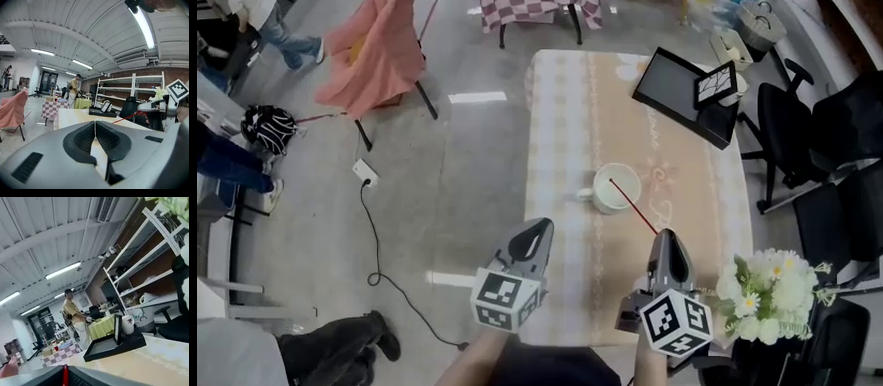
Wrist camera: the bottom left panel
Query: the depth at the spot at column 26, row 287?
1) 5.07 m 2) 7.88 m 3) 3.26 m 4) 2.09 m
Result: 3)
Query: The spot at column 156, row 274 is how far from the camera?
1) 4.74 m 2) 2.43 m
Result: 2)
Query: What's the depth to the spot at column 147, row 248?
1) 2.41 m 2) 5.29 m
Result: 1)
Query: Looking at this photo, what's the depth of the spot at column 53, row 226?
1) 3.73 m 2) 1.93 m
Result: 2)
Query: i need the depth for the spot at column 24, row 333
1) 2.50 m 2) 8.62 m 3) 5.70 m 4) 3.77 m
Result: 4)
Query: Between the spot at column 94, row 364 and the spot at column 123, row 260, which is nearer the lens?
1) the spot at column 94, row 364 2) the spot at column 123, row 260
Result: 1)
